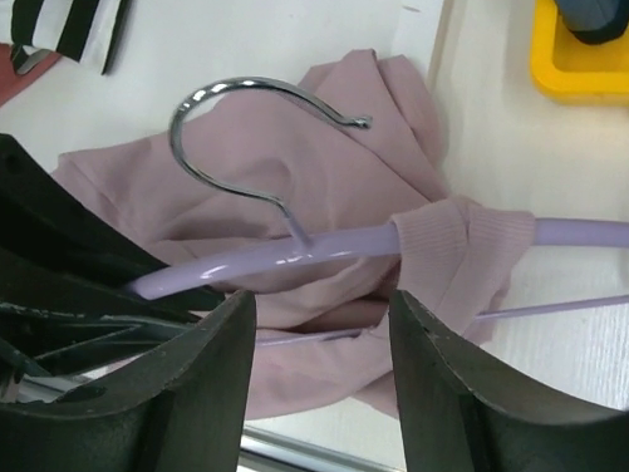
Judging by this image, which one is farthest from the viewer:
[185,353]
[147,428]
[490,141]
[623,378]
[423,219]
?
[490,141]

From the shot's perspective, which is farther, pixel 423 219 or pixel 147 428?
pixel 423 219

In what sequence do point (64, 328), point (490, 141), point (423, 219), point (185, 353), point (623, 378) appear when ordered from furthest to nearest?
1. point (490, 141)
2. point (623, 378)
3. point (64, 328)
4. point (423, 219)
5. point (185, 353)

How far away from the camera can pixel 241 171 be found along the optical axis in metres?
0.37

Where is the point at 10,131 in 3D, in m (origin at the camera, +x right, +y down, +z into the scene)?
(-0.301, -0.104, 0.494)

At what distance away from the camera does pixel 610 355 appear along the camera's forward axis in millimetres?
279

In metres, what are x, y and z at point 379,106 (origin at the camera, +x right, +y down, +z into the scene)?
(0.041, -0.082, 0.308)

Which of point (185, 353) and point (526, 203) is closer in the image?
point (185, 353)

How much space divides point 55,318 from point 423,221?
0.478 ft

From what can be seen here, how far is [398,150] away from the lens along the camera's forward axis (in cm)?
30.6

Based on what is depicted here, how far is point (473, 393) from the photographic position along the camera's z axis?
0.08 m

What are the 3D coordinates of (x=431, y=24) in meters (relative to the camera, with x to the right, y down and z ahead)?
(0.077, -0.140, 0.321)

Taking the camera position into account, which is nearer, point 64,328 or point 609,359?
point 64,328

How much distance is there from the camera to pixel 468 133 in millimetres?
322

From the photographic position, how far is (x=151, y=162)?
1.361 ft

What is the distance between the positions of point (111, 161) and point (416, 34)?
0.26 meters

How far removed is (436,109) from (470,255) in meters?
0.15

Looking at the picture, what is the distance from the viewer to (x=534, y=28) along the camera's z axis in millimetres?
256

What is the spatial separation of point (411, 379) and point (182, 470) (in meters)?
0.06

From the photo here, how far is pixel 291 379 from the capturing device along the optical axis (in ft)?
1.05

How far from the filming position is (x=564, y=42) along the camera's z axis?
27.5 cm

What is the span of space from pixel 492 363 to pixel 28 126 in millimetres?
518

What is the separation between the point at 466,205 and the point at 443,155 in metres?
0.15
